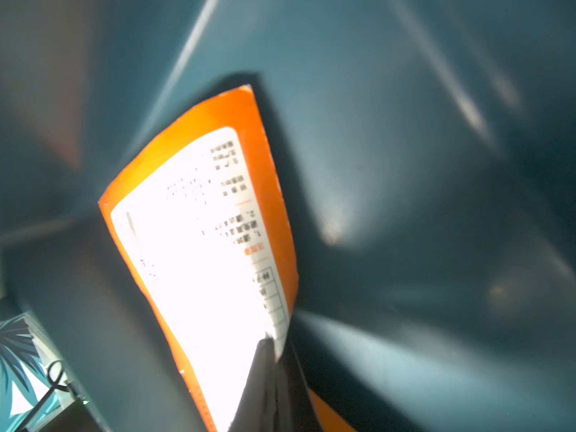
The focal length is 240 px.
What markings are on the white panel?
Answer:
It has rows of small dark printed marks and a ruled table, partly washed out by glare.
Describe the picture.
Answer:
A close-up shows dark gripper jaws at an orange-bordered item with a white printed panel, lying against a smooth, dark teal surface.
Which is farther away in this picture, the surface at (86, 59) or the surface at (304, 308)?
Answer:
Probably the surface at (304, 308).
distance camera the point near (201, 243)
Answer:
It's about 94 millimetres away.
Estimate how far from the lens the surface at (25, 71) is.
Answer:
Estimated at 60 millimetres.
